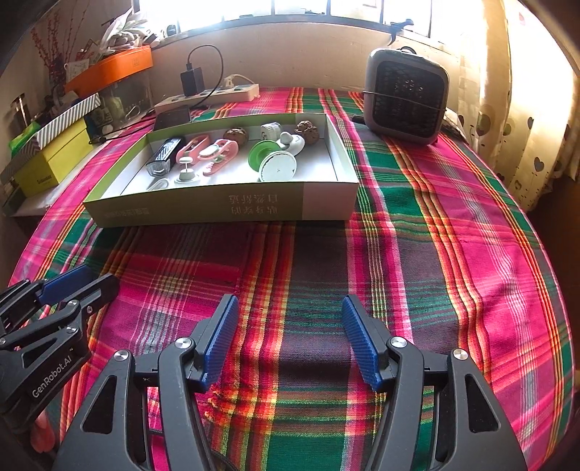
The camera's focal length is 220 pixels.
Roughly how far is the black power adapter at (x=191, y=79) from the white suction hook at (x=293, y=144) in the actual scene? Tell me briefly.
Straight line: 15.2in.
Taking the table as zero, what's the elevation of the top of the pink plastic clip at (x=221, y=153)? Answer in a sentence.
It reaches 0.9in.
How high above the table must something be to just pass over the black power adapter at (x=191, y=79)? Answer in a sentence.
It reaches 3.5in.
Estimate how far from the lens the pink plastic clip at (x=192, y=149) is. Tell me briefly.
8.4in from the camera.
